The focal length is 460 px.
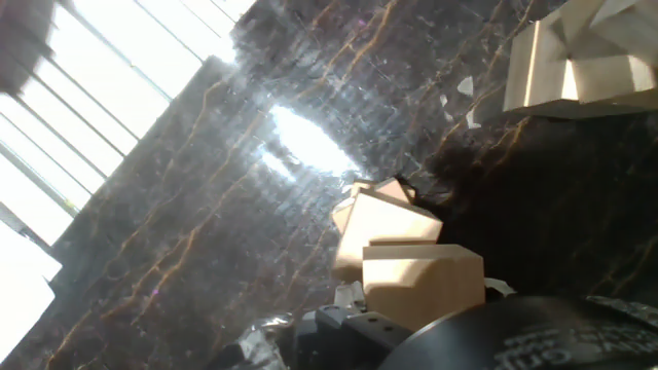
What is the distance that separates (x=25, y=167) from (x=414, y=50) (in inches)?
14.18

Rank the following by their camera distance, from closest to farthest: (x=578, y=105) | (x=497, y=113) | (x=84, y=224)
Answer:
(x=578, y=105) < (x=497, y=113) < (x=84, y=224)

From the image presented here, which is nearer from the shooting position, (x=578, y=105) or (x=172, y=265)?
(x=578, y=105)

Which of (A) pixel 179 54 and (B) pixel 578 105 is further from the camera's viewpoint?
(A) pixel 179 54

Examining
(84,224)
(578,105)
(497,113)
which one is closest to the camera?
(578,105)

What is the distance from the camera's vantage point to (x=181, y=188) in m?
0.412

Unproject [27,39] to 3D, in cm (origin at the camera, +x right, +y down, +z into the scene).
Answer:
(-27.3, -13.2, 41.2)

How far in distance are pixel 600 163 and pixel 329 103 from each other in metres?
0.233

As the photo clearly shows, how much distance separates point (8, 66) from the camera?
0.415 m

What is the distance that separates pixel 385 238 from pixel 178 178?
0.232 m

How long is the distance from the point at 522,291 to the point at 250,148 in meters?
0.265

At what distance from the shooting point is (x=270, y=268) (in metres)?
0.412

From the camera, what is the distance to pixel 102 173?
1.365ft

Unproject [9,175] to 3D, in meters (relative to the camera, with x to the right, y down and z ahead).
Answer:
(-0.295, -0.012, 0.421)

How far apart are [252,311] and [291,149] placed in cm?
14.9

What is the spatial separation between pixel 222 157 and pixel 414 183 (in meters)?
0.169

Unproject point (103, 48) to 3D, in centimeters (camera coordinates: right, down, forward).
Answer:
(-20.3, -12.2, 40.9)

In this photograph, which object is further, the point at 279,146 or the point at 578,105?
the point at 279,146

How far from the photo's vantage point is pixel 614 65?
234 millimetres

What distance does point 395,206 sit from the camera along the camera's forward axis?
252 millimetres

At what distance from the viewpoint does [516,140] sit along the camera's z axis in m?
0.393

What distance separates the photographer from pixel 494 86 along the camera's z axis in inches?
15.40

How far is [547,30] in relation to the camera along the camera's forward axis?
31.0cm
